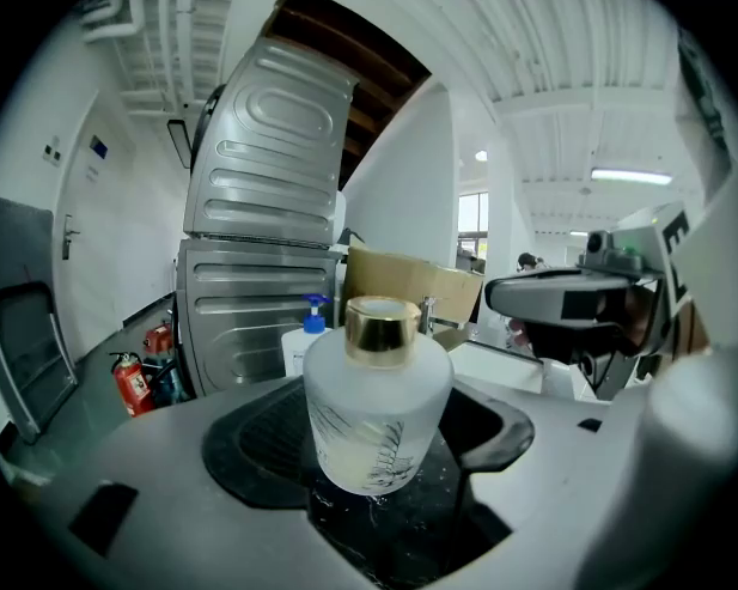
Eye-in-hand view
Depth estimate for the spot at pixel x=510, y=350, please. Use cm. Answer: Around 55.8 cm
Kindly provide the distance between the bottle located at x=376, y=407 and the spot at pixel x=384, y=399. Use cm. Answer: Around 0.5 cm
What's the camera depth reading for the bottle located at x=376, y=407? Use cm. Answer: Around 6.2 cm
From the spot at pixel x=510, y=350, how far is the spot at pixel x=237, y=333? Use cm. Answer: Around 92.6 cm
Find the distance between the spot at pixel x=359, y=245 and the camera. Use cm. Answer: Around 91.7 cm
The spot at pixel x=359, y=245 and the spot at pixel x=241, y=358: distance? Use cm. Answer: Around 72.2 cm
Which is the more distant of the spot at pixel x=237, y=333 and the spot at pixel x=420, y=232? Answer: The spot at pixel x=420, y=232
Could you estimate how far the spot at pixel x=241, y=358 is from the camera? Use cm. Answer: Around 47.6 cm
